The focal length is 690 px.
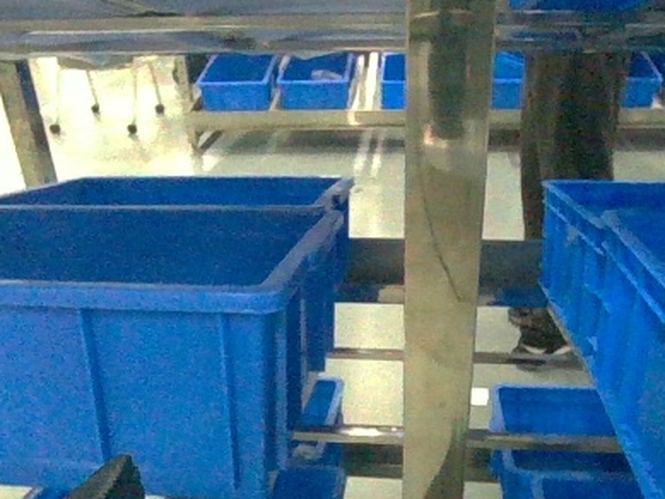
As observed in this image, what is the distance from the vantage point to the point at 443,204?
1.094 feet

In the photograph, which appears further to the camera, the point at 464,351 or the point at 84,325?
the point at 84,325

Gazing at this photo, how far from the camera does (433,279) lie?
0.348 metres

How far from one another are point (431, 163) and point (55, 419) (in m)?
0.353

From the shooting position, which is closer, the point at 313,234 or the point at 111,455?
the point at 111,455

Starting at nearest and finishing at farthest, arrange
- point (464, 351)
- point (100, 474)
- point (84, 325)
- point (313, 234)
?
point (100, 474)
point (464, 351)
point (84, 325)
point (313, 234)

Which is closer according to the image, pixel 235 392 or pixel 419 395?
pixel 419 395

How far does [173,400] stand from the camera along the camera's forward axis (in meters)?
0.493

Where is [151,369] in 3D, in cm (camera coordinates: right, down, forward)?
(-12.7, 8.5, 48.9)

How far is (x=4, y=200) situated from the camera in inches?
37.85

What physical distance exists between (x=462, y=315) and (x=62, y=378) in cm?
30.5

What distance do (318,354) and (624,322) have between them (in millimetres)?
305

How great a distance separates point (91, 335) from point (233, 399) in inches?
4.22

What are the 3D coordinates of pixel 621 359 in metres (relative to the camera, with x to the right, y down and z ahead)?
(0.256, 0.097, 0.593)

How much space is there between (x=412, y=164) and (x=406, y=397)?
0.132 m

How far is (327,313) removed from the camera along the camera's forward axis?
0.784 m

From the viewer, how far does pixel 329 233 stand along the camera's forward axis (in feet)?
2.199

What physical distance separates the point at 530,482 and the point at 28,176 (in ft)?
3.006

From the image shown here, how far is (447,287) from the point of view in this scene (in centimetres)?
34.9

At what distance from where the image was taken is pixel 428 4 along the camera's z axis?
0.300 m

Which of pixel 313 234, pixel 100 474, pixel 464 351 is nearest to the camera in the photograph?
pixel 100 474

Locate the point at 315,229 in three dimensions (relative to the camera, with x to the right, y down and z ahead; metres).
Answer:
(-0.016, -0.018, 0.673)

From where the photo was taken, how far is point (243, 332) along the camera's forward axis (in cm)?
47.3
